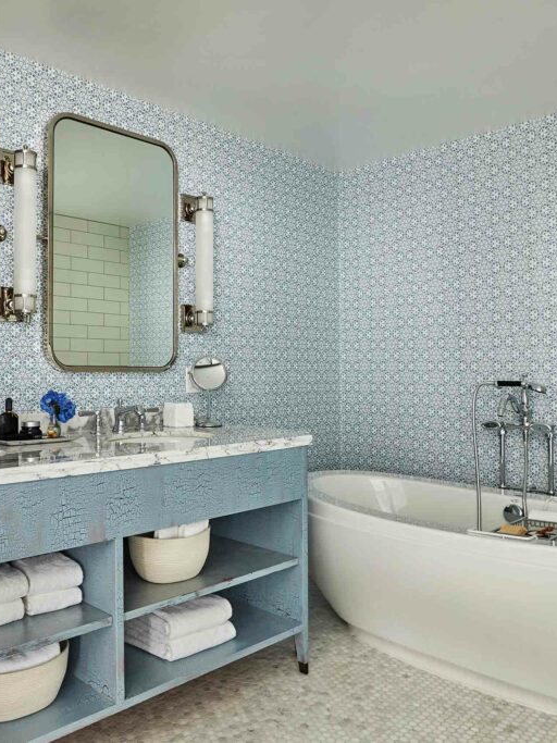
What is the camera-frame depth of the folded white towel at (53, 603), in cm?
193.8
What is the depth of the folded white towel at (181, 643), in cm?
224.0
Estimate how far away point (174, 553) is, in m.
2.211
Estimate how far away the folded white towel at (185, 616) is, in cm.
227.0
